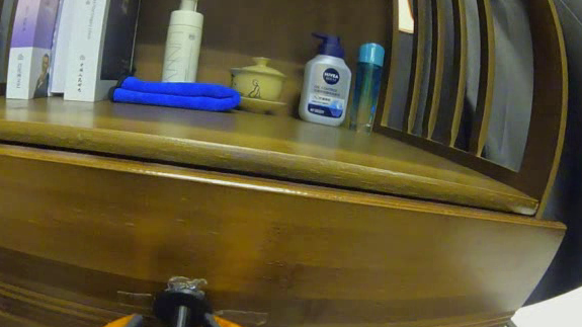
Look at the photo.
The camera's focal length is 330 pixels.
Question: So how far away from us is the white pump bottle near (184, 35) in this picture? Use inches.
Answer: 15.1 inches.

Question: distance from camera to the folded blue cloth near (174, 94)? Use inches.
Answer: 13.1 inches.

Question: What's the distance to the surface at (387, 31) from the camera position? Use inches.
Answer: 20.1 inches.

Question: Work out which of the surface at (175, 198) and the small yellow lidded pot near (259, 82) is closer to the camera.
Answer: The surface at (175, 198).

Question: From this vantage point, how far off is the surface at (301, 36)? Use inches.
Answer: 19.5 inches.

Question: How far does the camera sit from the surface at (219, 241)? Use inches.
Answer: 5.2 inches.

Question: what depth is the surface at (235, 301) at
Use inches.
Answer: 5.6 inches.

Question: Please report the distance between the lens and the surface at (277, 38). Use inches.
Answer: 19.3 inches.

